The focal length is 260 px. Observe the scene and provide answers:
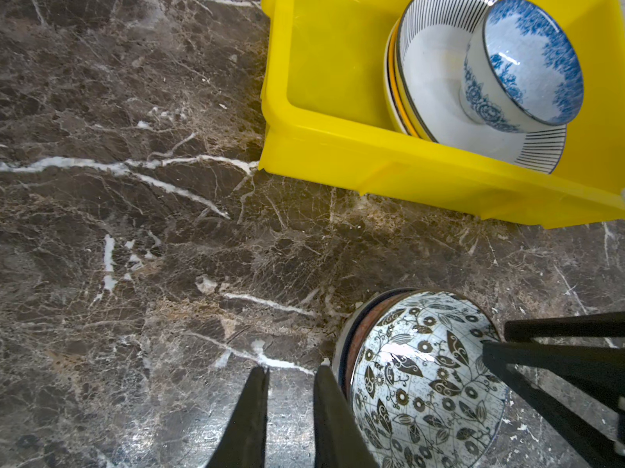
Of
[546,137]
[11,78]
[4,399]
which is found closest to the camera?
[4,399]

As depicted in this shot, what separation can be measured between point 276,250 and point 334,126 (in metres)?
0.11

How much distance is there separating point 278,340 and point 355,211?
0.14 meters

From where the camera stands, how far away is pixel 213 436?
0.624 feet

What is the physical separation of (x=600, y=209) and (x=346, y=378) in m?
0.26

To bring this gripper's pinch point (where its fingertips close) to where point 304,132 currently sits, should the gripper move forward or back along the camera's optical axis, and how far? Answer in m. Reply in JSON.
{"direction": "forward", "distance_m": 0.058}

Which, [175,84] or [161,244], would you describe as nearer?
[161,244]

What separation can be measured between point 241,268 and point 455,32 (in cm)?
32.4

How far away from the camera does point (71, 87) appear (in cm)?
19.2

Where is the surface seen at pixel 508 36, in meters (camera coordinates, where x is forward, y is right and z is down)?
(0.285, 0.196, -0.187)

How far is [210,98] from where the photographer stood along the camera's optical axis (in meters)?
0.23

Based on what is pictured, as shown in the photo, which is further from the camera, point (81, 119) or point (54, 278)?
point (81, 119)

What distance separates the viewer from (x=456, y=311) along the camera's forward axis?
198mm

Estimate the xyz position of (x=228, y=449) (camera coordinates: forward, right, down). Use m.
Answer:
(0.059, -0.020, 0.047)

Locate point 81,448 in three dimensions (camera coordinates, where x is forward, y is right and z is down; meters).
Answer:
(0.161, -0.154, 0.134)

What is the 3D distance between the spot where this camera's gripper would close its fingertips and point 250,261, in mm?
138

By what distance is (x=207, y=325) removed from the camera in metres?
0.20

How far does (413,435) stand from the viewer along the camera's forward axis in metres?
0.20

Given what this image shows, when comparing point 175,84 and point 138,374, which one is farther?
point 175,84

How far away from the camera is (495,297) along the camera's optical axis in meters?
0.31

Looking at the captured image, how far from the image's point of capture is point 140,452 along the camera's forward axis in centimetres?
17.3

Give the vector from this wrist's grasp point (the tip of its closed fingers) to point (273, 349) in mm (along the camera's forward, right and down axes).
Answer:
(122, -24, 38)

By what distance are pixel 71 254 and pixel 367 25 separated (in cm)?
35.7

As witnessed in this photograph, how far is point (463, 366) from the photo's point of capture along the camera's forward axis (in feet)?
0.69

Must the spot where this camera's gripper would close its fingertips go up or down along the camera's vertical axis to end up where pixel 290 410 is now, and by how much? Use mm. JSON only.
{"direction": "down", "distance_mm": 83}

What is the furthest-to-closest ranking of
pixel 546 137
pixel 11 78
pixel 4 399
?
1. pixel 546 137
2. pixel 11 78
3. pixel 4 399

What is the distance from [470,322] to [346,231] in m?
0.12
